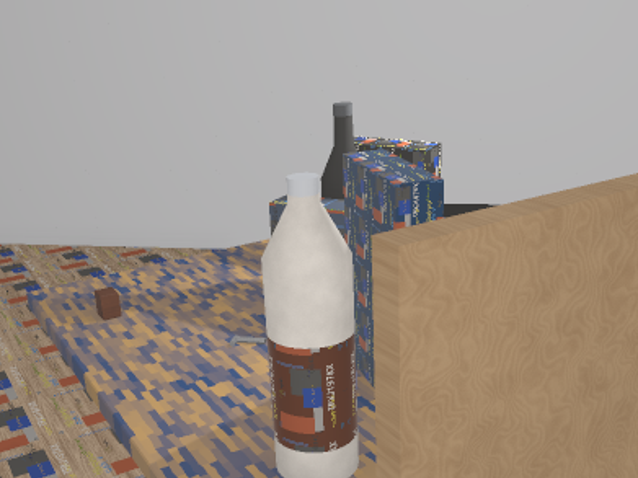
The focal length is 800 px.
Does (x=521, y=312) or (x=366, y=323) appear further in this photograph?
(x=366, y=323)

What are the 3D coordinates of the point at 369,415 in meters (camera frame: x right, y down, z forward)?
(0.059, 0.206, 0.926)

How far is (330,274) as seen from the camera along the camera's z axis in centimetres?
73.2

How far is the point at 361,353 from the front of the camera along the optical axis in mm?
1018

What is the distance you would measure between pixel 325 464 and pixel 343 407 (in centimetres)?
6.3

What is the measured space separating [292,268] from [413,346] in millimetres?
379

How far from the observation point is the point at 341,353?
30.02 inches

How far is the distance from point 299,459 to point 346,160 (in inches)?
14.64

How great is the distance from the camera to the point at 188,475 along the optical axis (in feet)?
2.693

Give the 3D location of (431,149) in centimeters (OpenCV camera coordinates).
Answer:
(17.8, -14.2, 128.1)

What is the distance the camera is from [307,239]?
0.730 meters

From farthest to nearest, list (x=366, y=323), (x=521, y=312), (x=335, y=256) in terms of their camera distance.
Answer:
(x=366, y=323)
(x=335, y=256)
(x=521, y=312)

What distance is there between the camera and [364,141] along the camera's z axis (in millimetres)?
1350

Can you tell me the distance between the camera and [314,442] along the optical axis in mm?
780

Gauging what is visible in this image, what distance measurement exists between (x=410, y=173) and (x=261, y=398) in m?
0.333

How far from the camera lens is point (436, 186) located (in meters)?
0.842
